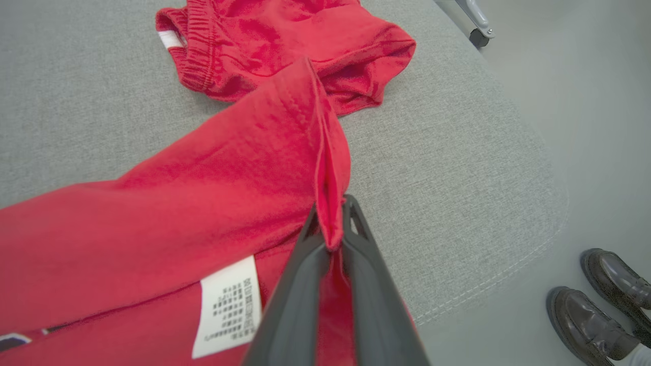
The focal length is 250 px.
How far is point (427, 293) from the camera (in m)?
0.176
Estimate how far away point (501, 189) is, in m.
0.206
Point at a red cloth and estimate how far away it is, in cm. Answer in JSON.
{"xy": [247, 36], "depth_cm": 19.5}
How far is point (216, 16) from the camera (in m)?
0.188
